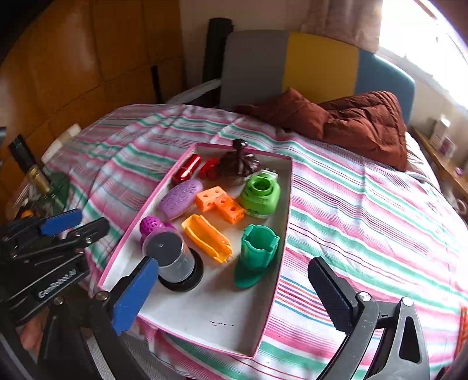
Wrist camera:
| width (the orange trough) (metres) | 0.03 |
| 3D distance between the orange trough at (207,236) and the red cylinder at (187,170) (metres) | 0.13 |
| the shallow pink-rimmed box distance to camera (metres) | 0.17 |
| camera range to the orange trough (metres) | 0.21 |
